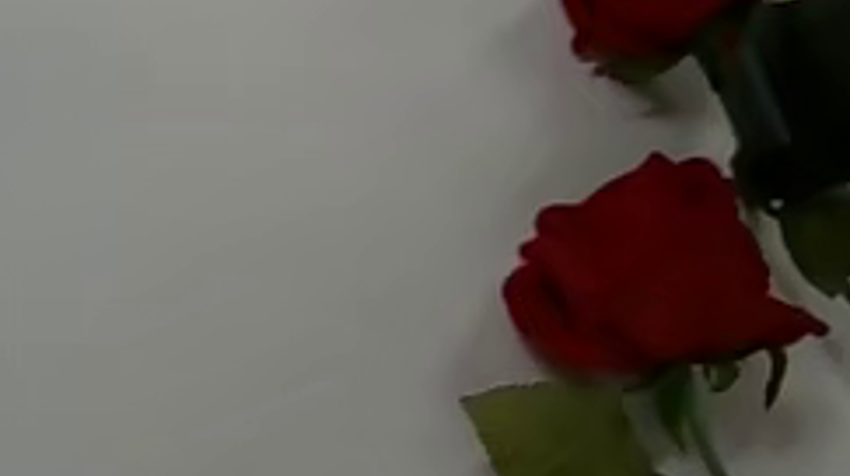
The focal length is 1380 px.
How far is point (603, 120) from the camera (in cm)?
51.6
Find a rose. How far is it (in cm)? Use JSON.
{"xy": [655, 267], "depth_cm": 41.3}
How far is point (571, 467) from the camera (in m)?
0.408
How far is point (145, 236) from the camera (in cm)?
41.6
